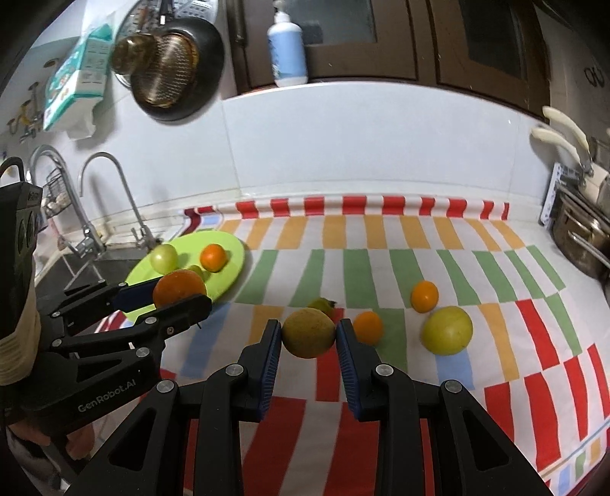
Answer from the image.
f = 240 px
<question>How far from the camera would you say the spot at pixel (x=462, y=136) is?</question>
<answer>12.7 inches</answer>
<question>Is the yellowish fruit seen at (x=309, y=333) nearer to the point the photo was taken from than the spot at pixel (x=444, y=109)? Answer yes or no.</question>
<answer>Yes</answer>
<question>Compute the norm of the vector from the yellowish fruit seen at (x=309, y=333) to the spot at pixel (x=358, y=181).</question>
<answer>14.6 inches</answer>
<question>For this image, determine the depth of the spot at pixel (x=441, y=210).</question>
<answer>15.7 inches</answer>
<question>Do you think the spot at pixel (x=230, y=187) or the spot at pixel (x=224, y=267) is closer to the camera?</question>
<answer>The spot at pixel (x=224, y=267)</answer>
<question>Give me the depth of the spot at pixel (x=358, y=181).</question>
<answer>16.5 inches</answer>
